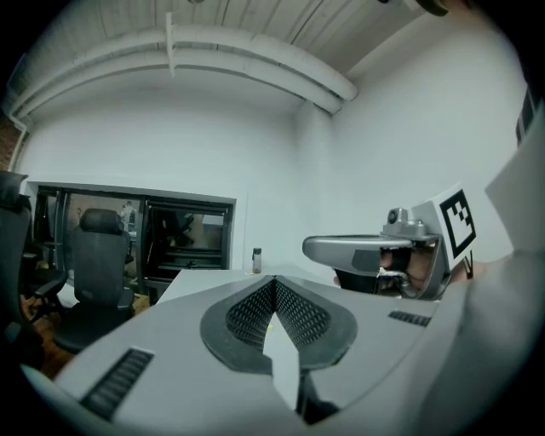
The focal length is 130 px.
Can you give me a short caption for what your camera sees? A gripper's view across a white table in a white-walled room with black office chairs.
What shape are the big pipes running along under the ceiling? Long, round tubes
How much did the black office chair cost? I can't tell that from a photo.
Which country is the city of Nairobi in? Kenya
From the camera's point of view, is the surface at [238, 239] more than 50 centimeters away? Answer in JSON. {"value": true}
